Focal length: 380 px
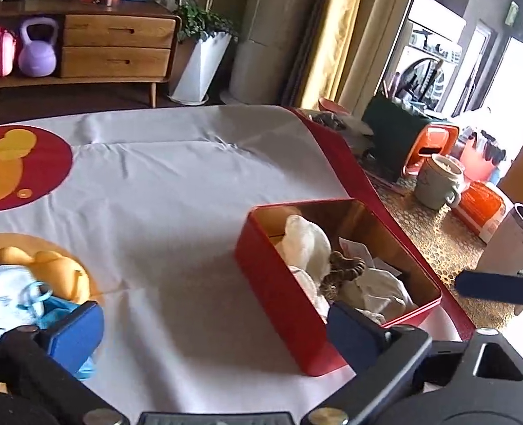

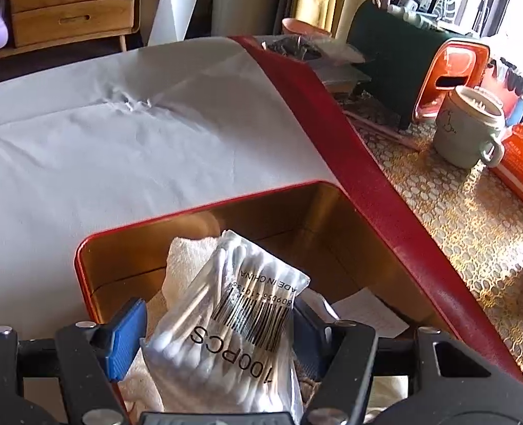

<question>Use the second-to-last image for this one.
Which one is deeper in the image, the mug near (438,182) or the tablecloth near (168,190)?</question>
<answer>The mug.</answer>
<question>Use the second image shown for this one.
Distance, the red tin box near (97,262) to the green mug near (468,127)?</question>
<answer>0.424 m.</answer>
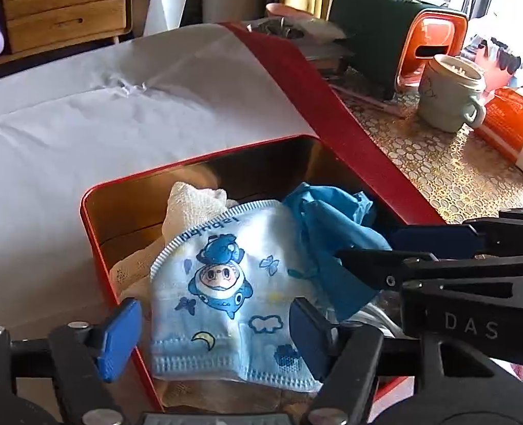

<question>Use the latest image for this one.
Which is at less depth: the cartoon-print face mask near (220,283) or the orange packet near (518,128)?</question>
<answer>The cartoon-print face mask.</answer>
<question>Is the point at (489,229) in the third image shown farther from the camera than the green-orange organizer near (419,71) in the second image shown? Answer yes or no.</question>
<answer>No.</answer>
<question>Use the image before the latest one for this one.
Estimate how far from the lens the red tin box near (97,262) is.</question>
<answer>0.208 m.</answer>
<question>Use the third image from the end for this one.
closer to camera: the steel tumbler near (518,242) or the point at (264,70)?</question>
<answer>The steel tumbler near (518,242).</answer>
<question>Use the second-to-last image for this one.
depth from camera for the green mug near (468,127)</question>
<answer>0.411 m.</answer>
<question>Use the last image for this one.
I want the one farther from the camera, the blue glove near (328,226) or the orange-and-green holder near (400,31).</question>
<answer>The orange-and-green holder.</answer>
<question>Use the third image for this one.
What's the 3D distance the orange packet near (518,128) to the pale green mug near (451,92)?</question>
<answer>0.119 m.</answer>
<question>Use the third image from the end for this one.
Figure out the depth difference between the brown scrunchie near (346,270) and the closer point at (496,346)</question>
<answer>0.293 m.</answer>
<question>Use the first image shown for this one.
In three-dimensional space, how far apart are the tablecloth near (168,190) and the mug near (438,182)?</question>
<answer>0.487 m.</answer>
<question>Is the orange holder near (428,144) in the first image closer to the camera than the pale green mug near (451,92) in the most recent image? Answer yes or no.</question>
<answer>No.</answer>
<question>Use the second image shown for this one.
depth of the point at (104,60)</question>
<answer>0.464 m.</answer>
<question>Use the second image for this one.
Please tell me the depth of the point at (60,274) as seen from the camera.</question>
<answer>0.243 m.</answer>
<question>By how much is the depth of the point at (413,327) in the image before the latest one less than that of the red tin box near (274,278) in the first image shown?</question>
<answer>0.148 m.</answer>
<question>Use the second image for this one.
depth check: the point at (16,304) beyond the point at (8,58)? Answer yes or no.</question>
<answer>No.</answer>
